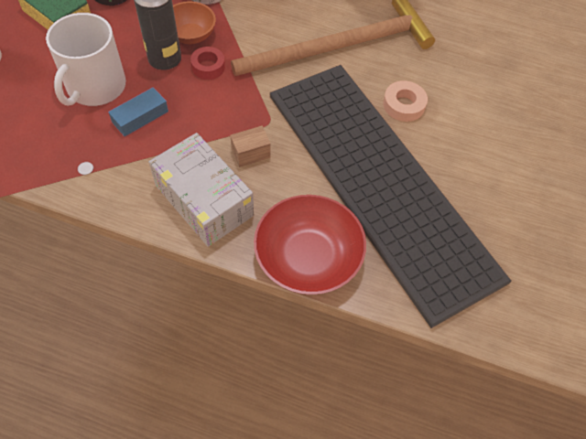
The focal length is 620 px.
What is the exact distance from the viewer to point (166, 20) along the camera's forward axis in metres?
0.90

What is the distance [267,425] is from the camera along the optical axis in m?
1.56

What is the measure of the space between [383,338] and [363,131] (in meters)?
0.90

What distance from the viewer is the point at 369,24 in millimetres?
1058

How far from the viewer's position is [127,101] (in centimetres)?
92.1

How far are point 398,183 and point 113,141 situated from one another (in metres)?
0.42

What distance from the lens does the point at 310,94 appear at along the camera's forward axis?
0.95 meters

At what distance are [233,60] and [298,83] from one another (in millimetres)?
107

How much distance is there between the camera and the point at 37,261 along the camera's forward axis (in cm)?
176.5

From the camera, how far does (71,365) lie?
5.315 ft

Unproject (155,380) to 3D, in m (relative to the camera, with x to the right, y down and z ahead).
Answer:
(-0.356, 0.416, 1.608)

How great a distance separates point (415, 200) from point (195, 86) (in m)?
0.39

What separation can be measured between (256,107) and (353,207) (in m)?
0.23

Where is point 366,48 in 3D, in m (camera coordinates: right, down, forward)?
(0.123, -0.287, 1.029)

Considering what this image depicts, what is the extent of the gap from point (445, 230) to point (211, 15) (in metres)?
0.52

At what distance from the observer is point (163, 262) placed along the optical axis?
1775 millimetres

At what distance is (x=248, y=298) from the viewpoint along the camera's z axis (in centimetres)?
172.9

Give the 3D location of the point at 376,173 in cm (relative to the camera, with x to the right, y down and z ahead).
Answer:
(12.0, -6.6, 88.2)
